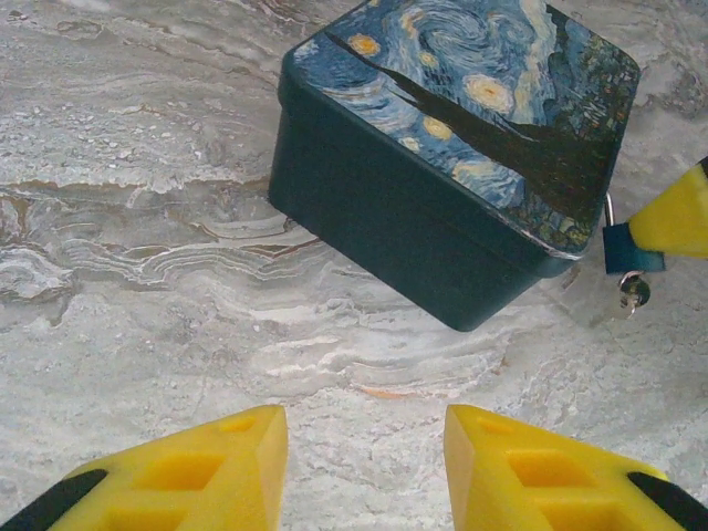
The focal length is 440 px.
Of point (559, 352) and point (56, 304), the more remote from the camera is point (559, 352).
Of point (282, 246) and point (64, 270), the more remote from the camera is point (282, 246).
Of point (274, 176) and point (72, 306), the more remote from the camera is point (274, 176).
The distance of point (274, 176) from point (282, 246) is about 32 millimeters.
The distance from the camera to point (449, 253) is 165 millimeters.
The distance of point (449, 253) from point (56, 304) is about 149 millimeters.
